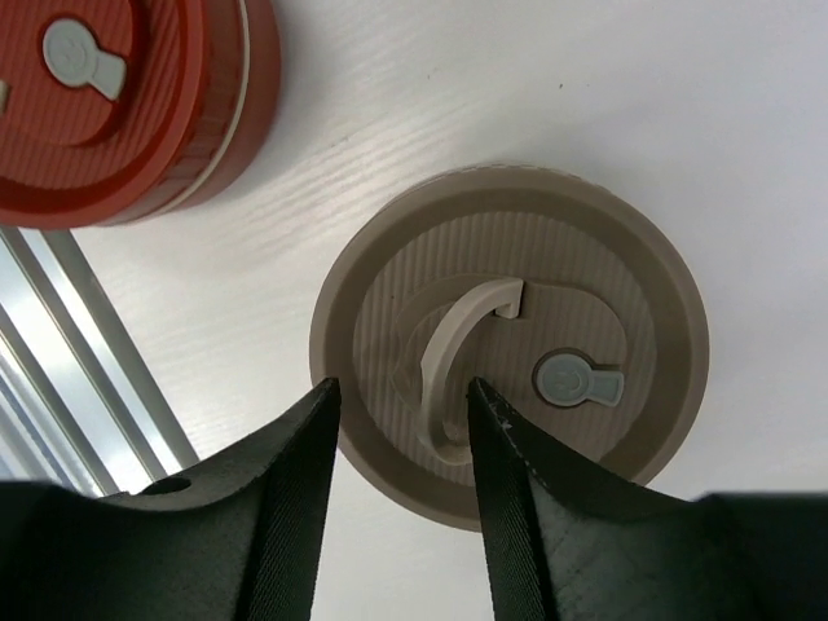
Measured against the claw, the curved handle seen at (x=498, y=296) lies right.
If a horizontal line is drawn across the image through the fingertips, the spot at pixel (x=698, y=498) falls below it.
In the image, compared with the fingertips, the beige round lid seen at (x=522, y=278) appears higher.
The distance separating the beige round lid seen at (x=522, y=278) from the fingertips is 0.05 m.
